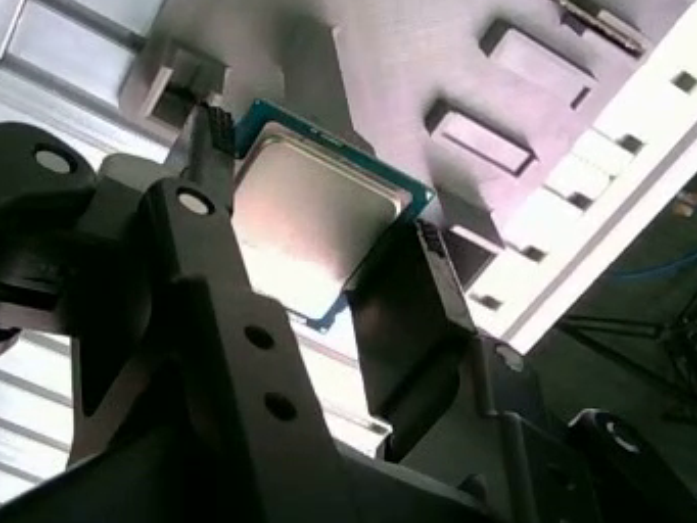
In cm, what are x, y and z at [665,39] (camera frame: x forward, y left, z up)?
(41.9, -15.5, 11.0)

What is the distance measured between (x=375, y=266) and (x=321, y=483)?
0.269 ft

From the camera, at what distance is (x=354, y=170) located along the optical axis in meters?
0.148

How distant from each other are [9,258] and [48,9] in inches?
12.52

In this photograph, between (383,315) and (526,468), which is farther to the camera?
(383,315)

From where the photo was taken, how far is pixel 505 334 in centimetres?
51.4

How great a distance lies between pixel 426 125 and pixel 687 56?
0.133 m

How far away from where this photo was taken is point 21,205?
0.094 metres

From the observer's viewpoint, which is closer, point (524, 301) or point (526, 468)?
point (526, 468)

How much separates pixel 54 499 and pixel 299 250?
0.297 ft

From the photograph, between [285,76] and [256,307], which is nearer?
[256,307]

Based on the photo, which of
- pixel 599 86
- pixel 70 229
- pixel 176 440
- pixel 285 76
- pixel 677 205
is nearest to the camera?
pixel 176 440

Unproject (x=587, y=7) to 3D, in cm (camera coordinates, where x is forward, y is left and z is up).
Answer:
(39.8, -11.2, 12.1)

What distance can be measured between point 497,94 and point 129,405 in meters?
0.351

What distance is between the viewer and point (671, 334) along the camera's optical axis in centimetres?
149.8

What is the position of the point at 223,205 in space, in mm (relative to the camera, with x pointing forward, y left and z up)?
(115, 18, 8)

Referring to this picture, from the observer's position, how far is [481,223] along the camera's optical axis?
435mm

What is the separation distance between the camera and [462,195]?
449 millimetres

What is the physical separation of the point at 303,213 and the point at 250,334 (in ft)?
0.202

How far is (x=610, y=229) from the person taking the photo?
47.9cm

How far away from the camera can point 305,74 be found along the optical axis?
360 mm

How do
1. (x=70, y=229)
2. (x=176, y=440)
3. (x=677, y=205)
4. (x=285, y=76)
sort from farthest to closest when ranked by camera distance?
1. (x=677, y=205)
2. (x=285, y=76)
3. (x=70, y=229)
4. (x=176, y=440)

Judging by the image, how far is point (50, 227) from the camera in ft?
0.332
